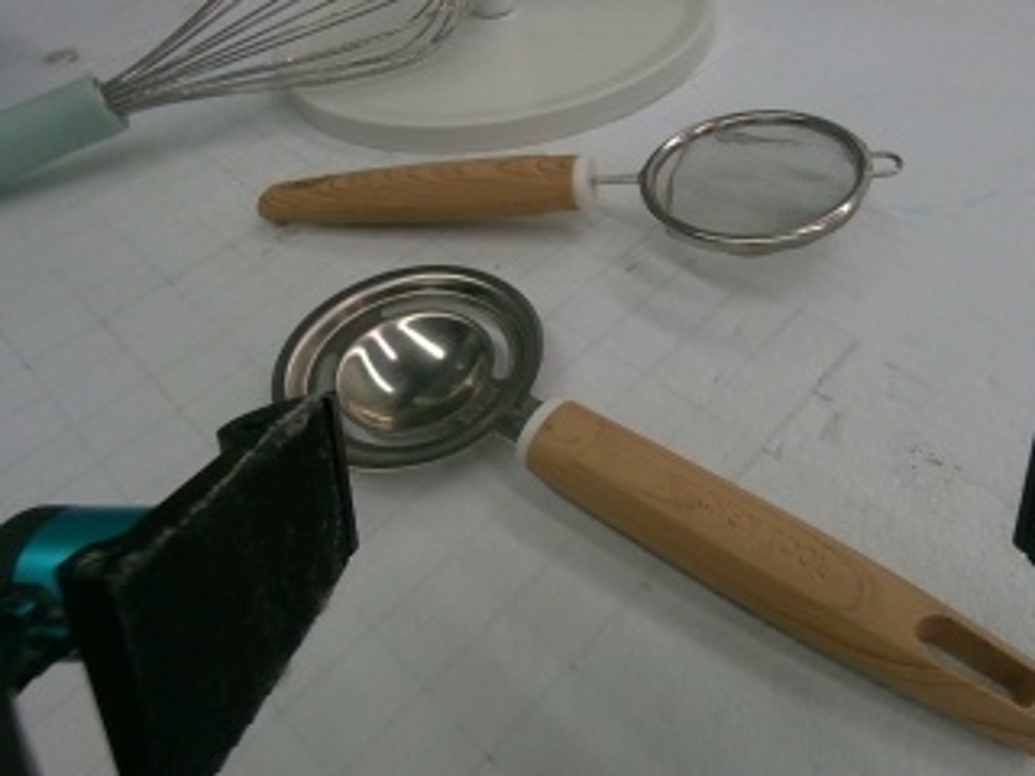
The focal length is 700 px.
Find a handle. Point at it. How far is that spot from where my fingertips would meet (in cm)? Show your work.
Where the fingertips would meet: at (663, 439), depth: about 11.2 cm
Handle: at (800, 580), depth: about 13.5 cm
Ahead = object depth - fingertip depth = 13.5 - 11.2 = 2.3 cm
Right of the fingertips: about 2.8 cm
Down from the fingertips: about 2.9 cm
Straight-line distance = sqrt(ahead^2 + right^2 + down^2) = sqrt(2.3^2 + 2.8^2 + 2.9^2) = 4.6 cm
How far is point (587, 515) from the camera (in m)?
0.167
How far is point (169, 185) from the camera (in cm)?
27.7
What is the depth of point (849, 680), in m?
0.137
